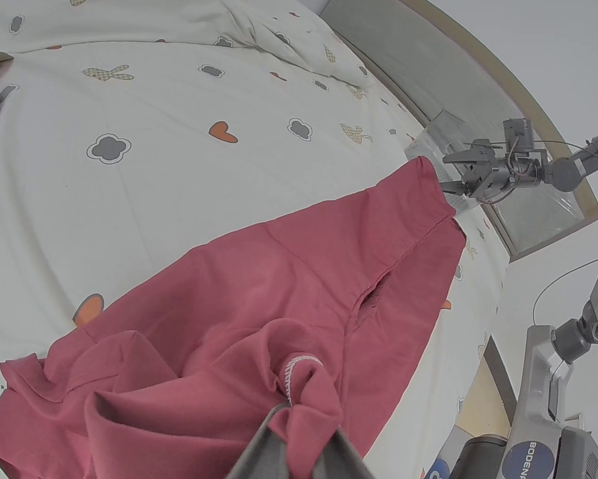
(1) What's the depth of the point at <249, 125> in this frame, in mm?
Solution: 339 mm
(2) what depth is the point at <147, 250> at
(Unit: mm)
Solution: 187 mm
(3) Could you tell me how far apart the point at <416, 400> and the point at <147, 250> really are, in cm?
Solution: 33.6 cm
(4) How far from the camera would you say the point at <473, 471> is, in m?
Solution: 0.230 m
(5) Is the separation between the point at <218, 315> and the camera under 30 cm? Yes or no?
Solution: yes
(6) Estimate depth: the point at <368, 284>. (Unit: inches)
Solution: 9.9 in
